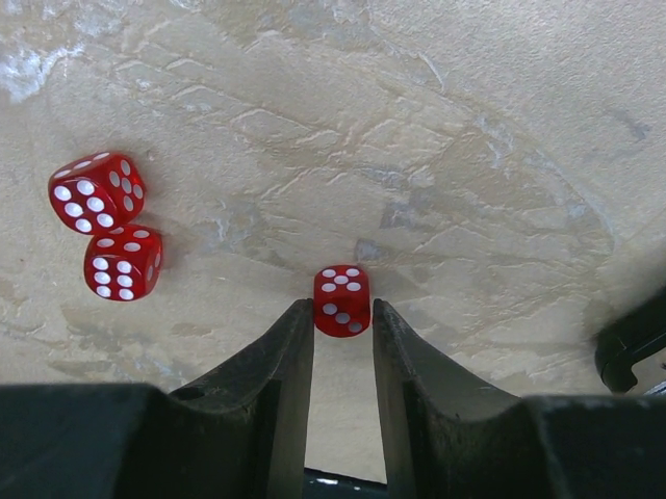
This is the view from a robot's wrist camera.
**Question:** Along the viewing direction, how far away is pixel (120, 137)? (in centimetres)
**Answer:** 12.8 cm

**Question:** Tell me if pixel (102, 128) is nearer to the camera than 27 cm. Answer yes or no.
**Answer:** yes

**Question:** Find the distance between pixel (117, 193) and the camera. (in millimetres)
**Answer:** 122 mm

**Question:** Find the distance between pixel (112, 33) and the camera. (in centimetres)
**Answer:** 11.4 cm

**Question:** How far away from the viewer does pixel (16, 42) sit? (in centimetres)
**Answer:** 11.5 cm

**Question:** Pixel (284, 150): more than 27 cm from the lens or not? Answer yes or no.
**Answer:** no

